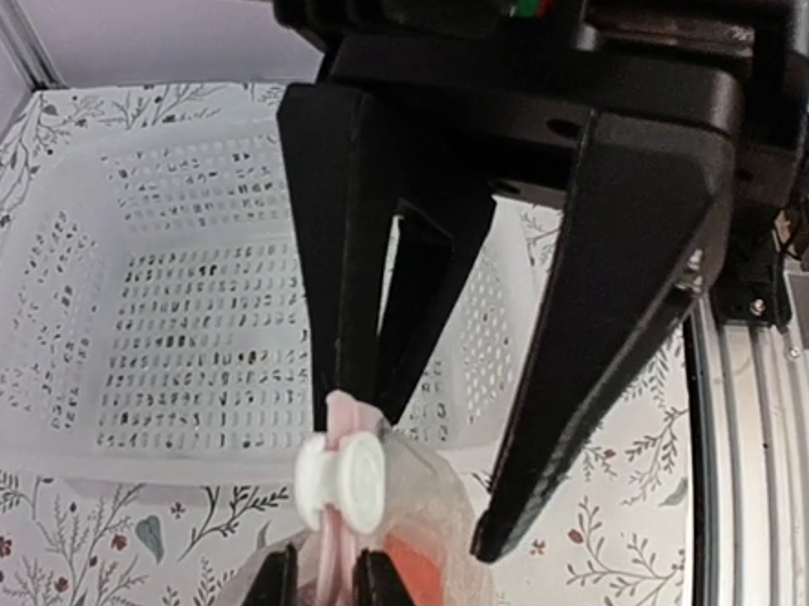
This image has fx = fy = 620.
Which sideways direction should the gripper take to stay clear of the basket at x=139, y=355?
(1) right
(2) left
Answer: 1
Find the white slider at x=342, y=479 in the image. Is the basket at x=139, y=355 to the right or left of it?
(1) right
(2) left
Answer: 2
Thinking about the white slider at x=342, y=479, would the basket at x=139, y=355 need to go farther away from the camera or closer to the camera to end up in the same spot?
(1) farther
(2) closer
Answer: 2
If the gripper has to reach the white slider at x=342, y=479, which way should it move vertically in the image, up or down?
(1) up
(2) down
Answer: 1
